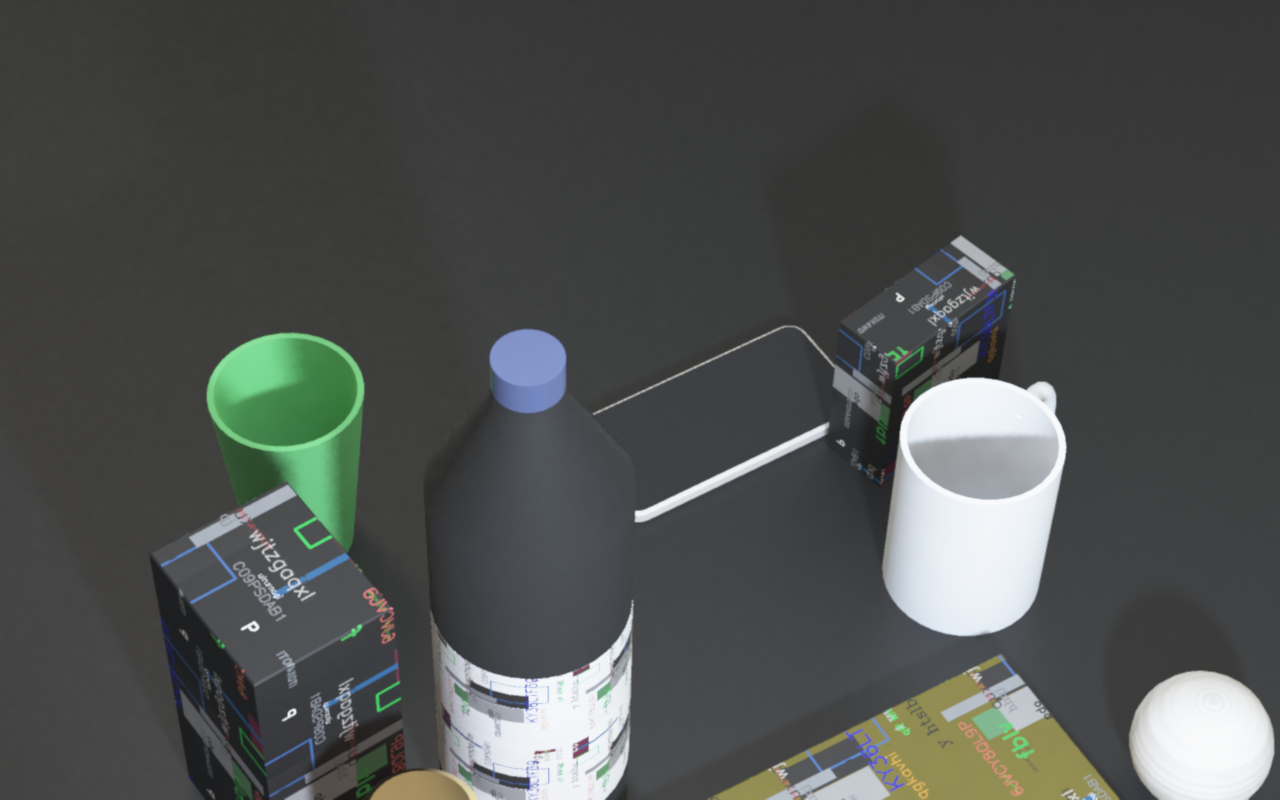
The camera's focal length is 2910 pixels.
- What depth would a depth sensor at the camera report for the mug @ x=965, y=540?
- approximately 1.39 m
- Does the gap between the lens and the box @ x=278, y=657 exceed 3 m? True or false?
- false
- From where this photo was taken, how far away is the cup @ x=292, y=411?
- approximately 1.45 m
- Identify the one closer to the camera: the spot at pixel x=389, y=8 or the spot at pixel x=34, y=470.
- the spot at pixel x=34, y=470
- In three-dimensional space, how far apart are the cup @ x=292, y=411 and the mug @ x=965, y=540?
- approximately 0.34 m
- Need depth of the phone @ x=723, y=418 from the camera.
- approximately 1.52 m
